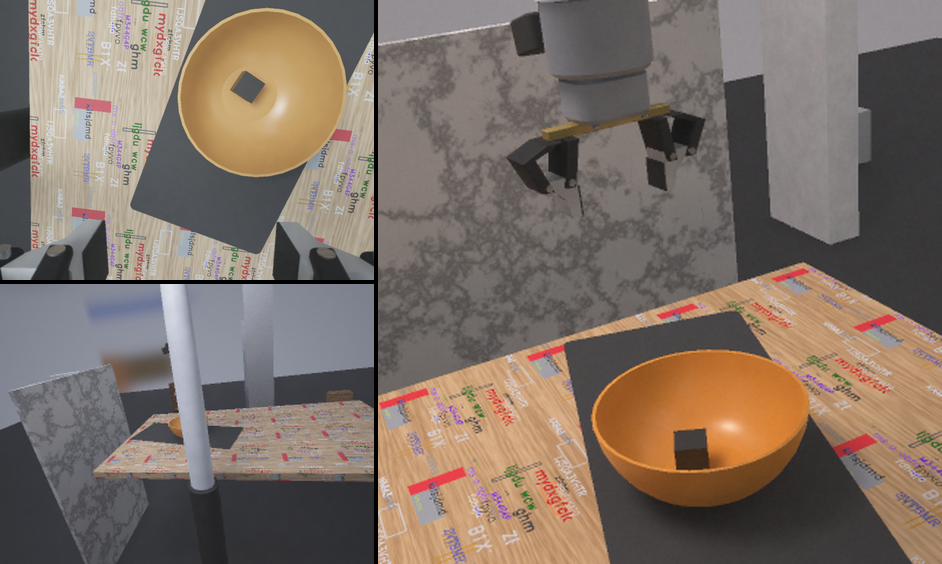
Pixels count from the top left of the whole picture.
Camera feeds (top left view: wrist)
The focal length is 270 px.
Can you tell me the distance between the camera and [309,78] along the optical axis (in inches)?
12.69

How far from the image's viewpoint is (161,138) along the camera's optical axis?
1.222 ft

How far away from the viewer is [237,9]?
13.13 inches

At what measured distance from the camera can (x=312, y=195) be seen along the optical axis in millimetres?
384

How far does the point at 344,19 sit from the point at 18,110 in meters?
0.514

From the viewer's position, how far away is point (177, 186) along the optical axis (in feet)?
1.270

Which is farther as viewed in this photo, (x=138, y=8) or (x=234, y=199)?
(x=234, y=199)

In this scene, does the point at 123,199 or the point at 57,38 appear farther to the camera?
the point at 123,199

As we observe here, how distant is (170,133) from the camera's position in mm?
370

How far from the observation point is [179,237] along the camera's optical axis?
0.405m

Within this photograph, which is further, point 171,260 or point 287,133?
point 171,260

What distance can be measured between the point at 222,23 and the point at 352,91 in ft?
0.670

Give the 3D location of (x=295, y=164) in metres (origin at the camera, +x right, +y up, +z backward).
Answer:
(0.123, -0.028, -0.303)

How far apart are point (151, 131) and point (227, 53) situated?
0.464 feet

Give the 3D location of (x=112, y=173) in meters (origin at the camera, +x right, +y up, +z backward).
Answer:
(-0.106, -0.048, -0.386)

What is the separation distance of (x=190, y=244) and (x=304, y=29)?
1.066ft

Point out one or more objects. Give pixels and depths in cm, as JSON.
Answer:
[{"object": "block", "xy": [247, 86], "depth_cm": 32.2}, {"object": "bowl", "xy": [281, 105], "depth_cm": 35.1}]

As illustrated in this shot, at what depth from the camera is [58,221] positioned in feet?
1.332
